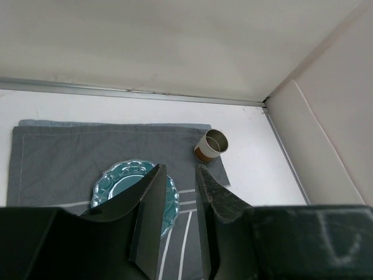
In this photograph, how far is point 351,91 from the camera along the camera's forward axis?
72.5 centimetres

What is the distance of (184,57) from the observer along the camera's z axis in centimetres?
65.8

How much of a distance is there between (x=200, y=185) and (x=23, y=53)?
59.7 centimetres

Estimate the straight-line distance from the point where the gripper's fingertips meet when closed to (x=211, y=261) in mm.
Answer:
84

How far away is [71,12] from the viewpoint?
461 millimetres

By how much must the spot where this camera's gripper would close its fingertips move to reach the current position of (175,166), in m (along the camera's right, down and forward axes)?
(-0.030, 0.048, 0.486)

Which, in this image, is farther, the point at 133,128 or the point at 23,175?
the point at 133,128

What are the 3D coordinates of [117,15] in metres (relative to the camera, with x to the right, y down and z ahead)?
(-0.154, -0.280, 0.493)

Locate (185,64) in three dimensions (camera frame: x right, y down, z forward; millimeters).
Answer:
(-8, -237, 685)

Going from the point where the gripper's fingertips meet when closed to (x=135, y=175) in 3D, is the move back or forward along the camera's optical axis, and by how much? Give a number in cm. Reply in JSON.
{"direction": "forward", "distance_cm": 42.2}

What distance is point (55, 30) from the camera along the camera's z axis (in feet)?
1.590

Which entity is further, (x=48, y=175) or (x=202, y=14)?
(x=202, y=14)

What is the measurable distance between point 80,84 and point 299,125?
0.788m

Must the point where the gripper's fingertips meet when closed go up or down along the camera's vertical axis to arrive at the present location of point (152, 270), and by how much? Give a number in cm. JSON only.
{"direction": "down", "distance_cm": 4.0}

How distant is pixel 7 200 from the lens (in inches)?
17.13

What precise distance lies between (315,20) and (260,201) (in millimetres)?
573

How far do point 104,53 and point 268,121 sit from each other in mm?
670

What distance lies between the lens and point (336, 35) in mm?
750

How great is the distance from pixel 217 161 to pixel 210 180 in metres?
0.607

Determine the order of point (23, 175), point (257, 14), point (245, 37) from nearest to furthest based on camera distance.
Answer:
point (23, 175), point (257, 14), point (245, 37)

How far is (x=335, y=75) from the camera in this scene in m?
0.766

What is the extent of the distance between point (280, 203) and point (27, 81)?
81.7cm

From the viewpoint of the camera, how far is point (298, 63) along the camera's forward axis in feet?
2.792

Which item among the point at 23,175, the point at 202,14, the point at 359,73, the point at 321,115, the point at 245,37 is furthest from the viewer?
the point at 321,115

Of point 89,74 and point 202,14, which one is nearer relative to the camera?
point 202,14

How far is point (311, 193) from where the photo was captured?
84.9cm

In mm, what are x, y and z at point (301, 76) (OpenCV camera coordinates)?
(437, -260, 877)
